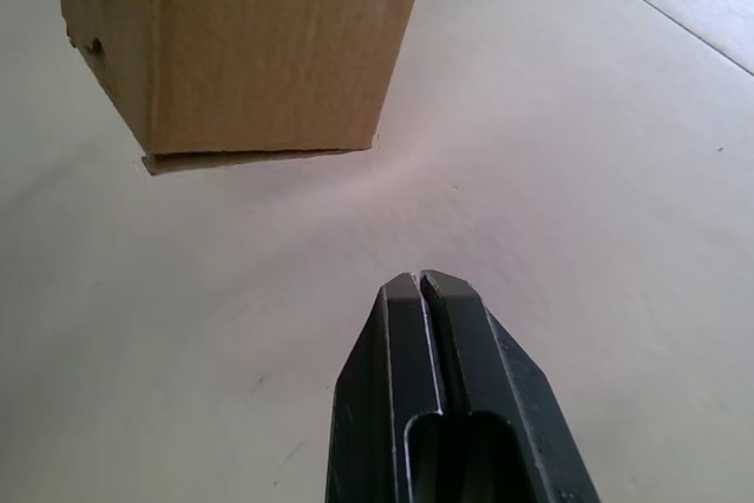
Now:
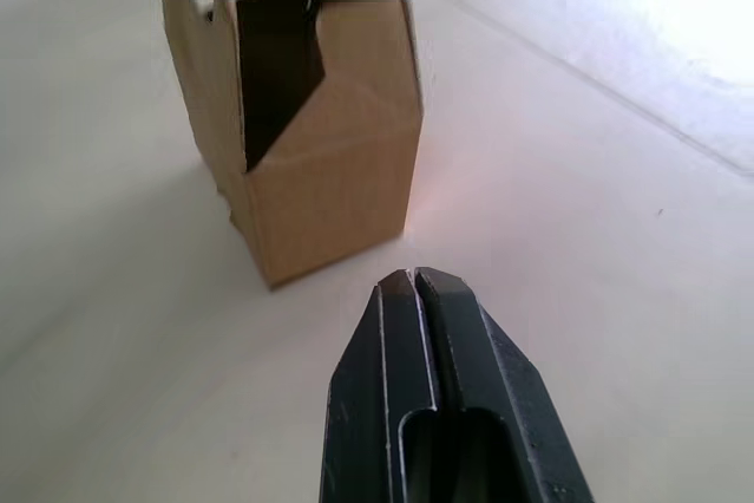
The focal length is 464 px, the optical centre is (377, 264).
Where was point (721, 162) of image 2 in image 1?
out of view
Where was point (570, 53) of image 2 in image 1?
out of view
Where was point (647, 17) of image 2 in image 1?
out of view
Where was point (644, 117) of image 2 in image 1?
[706, 47]
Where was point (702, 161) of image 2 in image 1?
out of view
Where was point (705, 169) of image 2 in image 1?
out of view
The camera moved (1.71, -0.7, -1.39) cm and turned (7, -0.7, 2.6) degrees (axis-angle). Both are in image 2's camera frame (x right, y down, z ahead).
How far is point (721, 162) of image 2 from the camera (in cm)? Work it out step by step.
Match in image 1: out of view, so can't triangulate
Depth ≈ 24.3 cm
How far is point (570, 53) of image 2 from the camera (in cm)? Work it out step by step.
Match in image 1: out of view, so can't triangulate
Depth ≈ 29.6 cm
